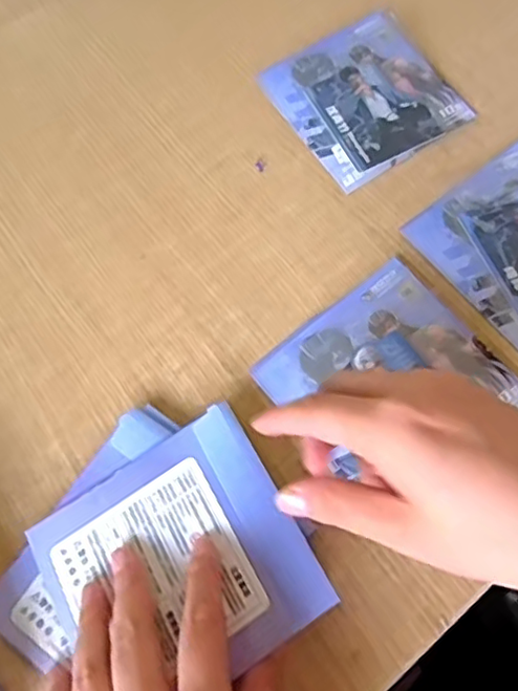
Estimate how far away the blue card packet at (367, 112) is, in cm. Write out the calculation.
Opposite edges: (298, 136), (428, 60)
Real size ≈ 12.3 cm
Apparent size = √((428 − 298)² + (136 − 60)²) = 151 px
Focal length ≈ 630 px
Distance from the camera = focal length × real size / apparent size = 630 × 12.3 / 151 = 51.3 cm
